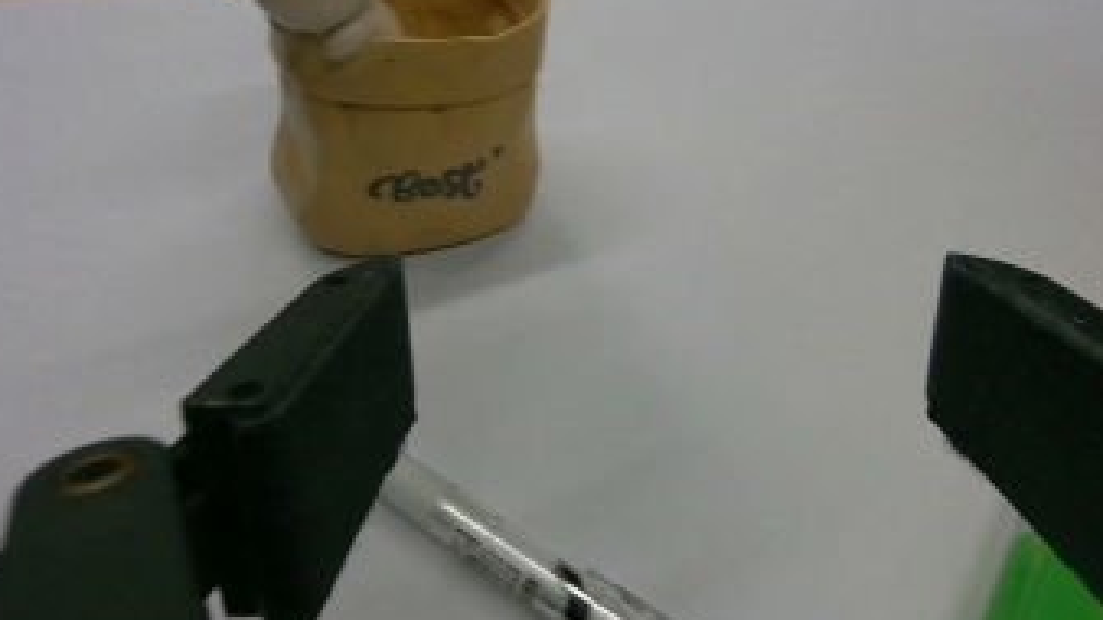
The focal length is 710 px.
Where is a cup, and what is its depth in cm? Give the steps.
Location: (409, 99)
Endpoints: (280, 100), (547, 14)
Apparent size = sqrt((547 - 280)**2 + (100 - 14)**2) = 281 px
Actual size ~ 7.7 cm
Depth = focal length * actual size / apparent size = 710 * 7.7 / 281 = 19.5 cm
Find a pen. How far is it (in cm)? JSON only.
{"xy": [530, 572], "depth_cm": 15.5}
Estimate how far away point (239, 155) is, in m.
0.25
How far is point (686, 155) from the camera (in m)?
0.28
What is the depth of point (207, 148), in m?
0.25
